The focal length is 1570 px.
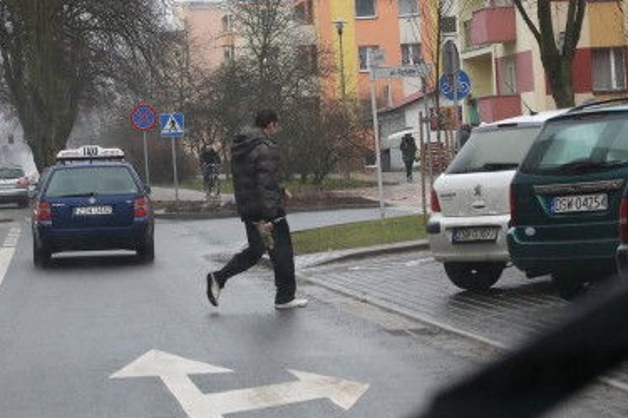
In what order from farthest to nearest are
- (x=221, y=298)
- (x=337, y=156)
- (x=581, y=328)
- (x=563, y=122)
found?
(x=337, y=156) → (x=221, y=298) → (x=563, y=122) → (x=581, y=328)

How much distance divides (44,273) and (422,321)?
8.89 meters

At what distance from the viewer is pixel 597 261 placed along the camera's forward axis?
12282mm

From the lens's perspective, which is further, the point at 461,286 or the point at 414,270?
the point at 414,270

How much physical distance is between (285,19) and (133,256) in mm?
44428

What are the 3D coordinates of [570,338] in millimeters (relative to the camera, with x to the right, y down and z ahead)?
(216, 110, 1337)

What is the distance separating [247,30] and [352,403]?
2326 inches

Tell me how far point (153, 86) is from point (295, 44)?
12.0 m

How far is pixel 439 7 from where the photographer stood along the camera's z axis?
102 ft

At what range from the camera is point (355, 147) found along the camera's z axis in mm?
49857

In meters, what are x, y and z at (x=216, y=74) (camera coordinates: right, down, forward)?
(-3.81, -5.30, 61.55)

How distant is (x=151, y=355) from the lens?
10745 millimetres

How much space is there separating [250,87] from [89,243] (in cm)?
3648

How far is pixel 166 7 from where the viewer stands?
50.4 m

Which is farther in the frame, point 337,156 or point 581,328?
point 337,156

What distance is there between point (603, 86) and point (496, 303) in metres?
41.4

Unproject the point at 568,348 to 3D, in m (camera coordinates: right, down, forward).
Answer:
(0.22, 0.12, 1.35)

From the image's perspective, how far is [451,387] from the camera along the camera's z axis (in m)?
1.37

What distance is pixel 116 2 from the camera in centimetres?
5022

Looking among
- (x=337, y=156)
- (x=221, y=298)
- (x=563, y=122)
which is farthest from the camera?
(x=337, y=156)

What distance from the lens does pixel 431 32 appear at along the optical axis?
3736 cm

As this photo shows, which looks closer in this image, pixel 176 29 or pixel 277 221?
pixel 277 221

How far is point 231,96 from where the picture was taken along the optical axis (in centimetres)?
5853
